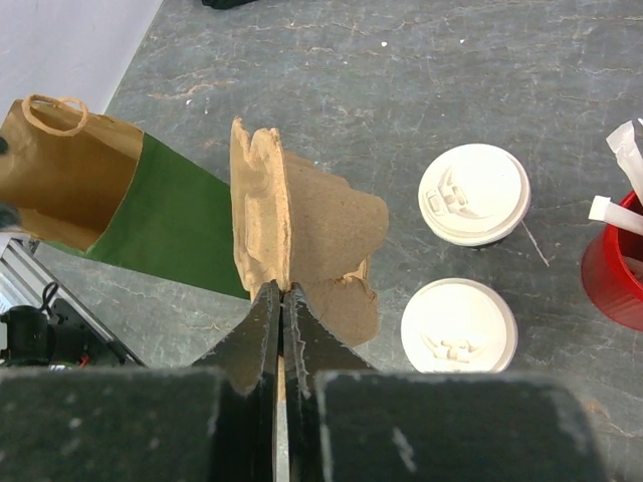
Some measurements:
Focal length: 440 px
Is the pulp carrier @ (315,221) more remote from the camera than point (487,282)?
No
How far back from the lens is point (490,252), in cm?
It's about 47.5 centimeters away.
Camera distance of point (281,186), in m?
0.137 meters.
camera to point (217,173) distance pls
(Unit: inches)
I'd estimate 25.4 inches.
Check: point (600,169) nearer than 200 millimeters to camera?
No
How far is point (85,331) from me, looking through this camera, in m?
Looks like 0.658 meters.
